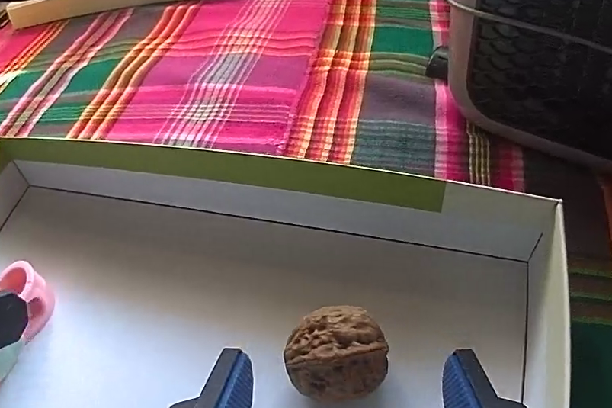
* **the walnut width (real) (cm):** 2.9
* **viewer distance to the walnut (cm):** 12.4
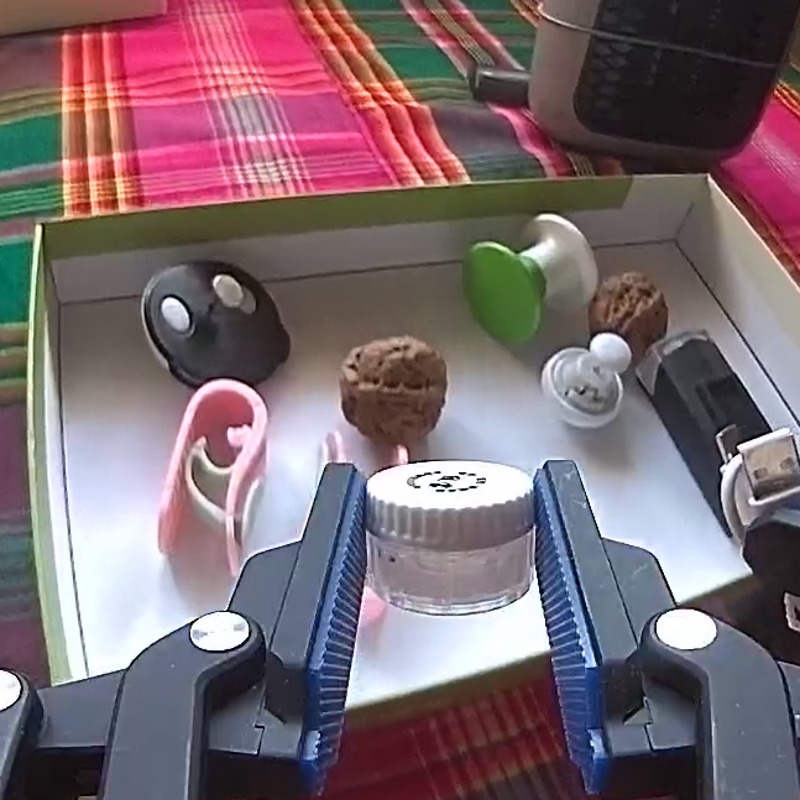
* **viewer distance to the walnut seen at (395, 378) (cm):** 19.6
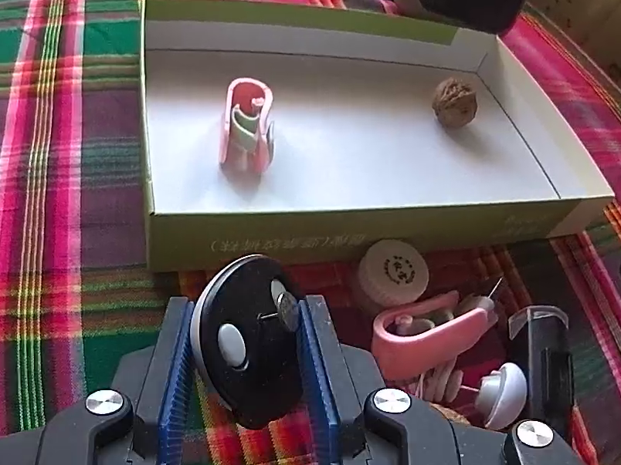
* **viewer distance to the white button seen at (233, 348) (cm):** 10.1
